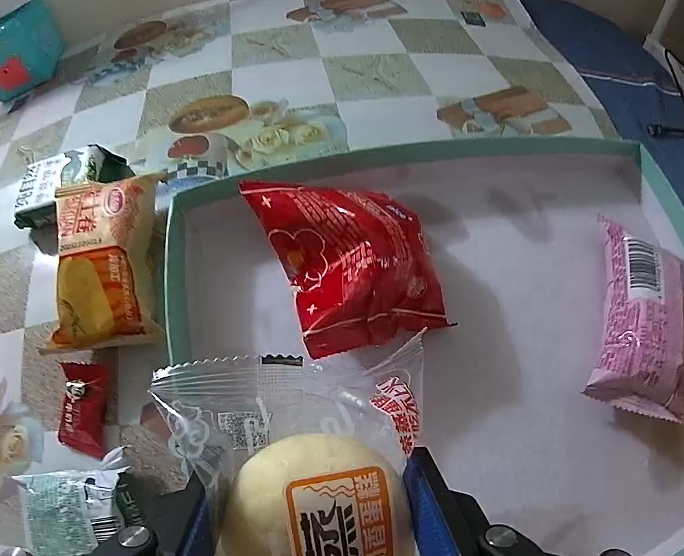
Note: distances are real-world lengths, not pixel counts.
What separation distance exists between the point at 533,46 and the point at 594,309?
10.26 inches

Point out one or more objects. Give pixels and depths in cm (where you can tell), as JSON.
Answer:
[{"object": "clear-wrapped round bun", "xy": [314, 516]}, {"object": "small red candy", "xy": [83, 407], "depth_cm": 15.6}, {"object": "orange packet", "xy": [102, 270], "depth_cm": 16.2}, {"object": "red packet", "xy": [356, 266], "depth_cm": 16.0}, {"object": "pink packet", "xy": [639, 318], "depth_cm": 15.6}, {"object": "green-white packet", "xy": [72, 513], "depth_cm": 12.1}]

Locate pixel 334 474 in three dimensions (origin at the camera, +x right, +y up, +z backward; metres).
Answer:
(-0.001, -0.045, -0.090)

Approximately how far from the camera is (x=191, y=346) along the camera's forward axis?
17.2cm

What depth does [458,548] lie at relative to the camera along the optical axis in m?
0.07

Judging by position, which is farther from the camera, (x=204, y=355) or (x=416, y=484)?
(x=204, y=355)

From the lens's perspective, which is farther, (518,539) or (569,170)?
(569,170)

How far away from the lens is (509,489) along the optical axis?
0.15m

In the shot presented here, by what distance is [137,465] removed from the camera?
0.16 m

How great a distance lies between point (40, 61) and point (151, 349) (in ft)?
1.09

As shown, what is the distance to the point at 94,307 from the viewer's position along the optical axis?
6.29 inches

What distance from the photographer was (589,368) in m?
0.18

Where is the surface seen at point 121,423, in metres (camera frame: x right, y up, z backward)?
(-0.102, -0.064, -0.165)

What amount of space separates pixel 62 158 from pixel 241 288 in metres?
0.15

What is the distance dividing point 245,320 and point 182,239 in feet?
0.16

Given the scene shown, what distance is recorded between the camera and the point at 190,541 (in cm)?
6.8

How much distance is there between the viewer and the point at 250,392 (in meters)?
0.13

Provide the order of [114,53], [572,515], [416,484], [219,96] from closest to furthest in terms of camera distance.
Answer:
[416,484]
[572,515]
[219,96]
[114,53]
